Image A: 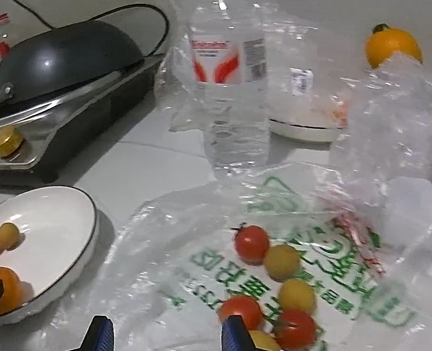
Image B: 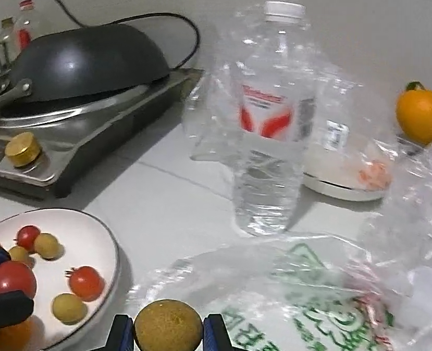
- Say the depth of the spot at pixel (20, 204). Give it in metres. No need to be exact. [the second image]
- 0.36 m
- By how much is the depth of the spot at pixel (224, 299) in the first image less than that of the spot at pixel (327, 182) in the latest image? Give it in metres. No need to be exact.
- 0.15 m
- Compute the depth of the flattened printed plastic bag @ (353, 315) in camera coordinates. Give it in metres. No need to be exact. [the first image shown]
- 0.19 m
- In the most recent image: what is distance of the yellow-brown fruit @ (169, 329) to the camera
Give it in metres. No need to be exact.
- 0.10 m
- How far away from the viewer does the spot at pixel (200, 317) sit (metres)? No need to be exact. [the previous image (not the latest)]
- 0.21 m
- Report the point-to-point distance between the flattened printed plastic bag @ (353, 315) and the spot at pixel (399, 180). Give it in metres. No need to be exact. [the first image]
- 0.10 m
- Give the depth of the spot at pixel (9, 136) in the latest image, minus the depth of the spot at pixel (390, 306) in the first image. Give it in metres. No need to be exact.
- 0.17 m
